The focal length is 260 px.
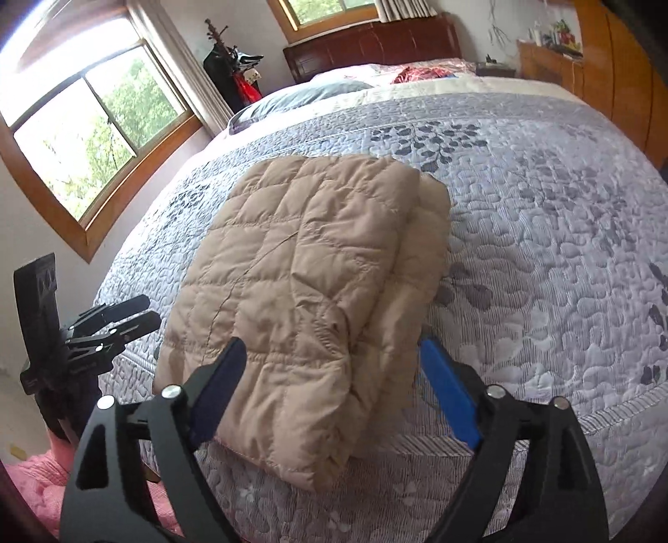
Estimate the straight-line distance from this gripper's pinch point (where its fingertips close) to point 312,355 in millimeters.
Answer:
23

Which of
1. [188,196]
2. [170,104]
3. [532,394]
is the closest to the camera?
[532,394]

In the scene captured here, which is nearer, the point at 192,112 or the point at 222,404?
the point at 222,404

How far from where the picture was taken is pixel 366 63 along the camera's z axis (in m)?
1.915

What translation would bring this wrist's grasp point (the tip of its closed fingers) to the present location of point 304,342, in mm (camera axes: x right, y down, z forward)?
(-20, 4, 20)

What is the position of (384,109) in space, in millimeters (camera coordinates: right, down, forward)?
(110, -373, 484)

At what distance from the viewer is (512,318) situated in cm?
18.0

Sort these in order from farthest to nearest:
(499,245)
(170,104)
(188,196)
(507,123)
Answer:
1. (170,104)
2. (188,196)
3. (507,123)
4. (499,245)

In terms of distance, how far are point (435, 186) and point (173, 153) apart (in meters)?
1.987

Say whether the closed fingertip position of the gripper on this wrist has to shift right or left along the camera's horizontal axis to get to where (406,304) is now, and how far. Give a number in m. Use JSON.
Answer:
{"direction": "right", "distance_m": 0.047}

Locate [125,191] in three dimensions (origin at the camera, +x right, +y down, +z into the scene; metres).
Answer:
(-1.341, -0.535, 1.162)

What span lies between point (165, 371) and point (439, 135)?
484 mm

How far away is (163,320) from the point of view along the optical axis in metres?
0.338

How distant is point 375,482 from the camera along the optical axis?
14.9cm

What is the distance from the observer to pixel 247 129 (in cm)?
82.0

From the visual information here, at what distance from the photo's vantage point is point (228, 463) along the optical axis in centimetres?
18.7

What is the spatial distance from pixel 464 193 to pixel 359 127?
0.296m

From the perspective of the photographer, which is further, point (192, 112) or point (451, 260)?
point (192, 112)

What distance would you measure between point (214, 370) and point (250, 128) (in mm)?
974

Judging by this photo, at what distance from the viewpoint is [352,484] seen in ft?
0.502

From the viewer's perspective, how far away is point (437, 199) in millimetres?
209

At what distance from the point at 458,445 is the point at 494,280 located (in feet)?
0.479

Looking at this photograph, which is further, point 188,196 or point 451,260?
point 188,196

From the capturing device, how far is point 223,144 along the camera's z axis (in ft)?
2.691

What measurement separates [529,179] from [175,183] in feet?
3.275

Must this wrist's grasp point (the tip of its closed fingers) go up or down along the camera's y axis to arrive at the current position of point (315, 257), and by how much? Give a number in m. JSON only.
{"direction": "up", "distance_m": 0.049}

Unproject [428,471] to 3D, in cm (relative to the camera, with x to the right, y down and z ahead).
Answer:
(6.8, 14.6, 14.0)
